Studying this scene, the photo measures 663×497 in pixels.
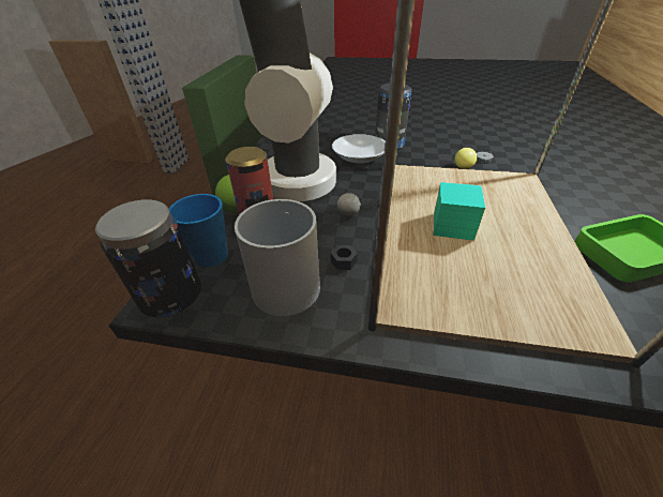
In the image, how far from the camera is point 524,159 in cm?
69.6

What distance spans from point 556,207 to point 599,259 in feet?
0.45

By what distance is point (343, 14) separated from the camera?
204.9 cm

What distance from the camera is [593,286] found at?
418mm

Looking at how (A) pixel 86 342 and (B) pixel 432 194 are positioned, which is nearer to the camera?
(B) pixel 432 194

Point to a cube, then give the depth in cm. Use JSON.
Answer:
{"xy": [458, 210], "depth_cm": 46.1}

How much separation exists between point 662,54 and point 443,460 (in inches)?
48.94

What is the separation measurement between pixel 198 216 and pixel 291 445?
85.1cm

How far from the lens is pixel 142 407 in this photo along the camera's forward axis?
1116mm

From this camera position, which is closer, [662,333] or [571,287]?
[662,333]

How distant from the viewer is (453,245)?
480 mm

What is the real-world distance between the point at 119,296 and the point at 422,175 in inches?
56.99

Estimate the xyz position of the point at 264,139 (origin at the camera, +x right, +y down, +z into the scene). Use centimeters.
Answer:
(-16.0, -25.8, 79.3)

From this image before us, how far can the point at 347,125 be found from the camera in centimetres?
84.8

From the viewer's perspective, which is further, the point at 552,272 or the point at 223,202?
the point at 223,202

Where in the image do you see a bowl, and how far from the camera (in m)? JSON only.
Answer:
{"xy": [359, 148], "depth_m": 0.737}

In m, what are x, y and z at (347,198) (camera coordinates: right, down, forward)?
(0.025, -0.079, 0.531)

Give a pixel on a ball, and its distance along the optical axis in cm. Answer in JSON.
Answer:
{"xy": [465, 157], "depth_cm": 64.2}

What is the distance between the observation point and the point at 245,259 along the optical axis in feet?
1.19

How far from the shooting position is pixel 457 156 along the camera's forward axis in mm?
651
